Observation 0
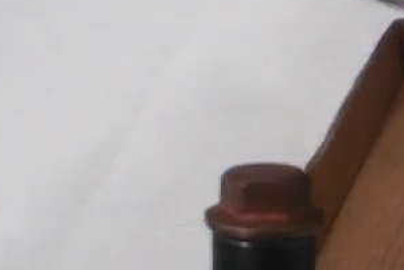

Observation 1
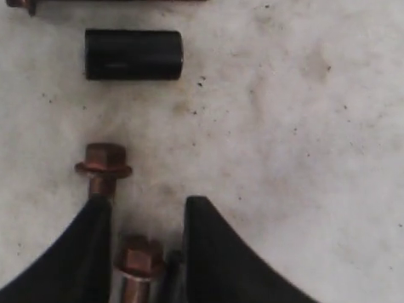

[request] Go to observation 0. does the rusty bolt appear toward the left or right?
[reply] Right
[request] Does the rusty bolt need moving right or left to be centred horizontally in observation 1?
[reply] Right
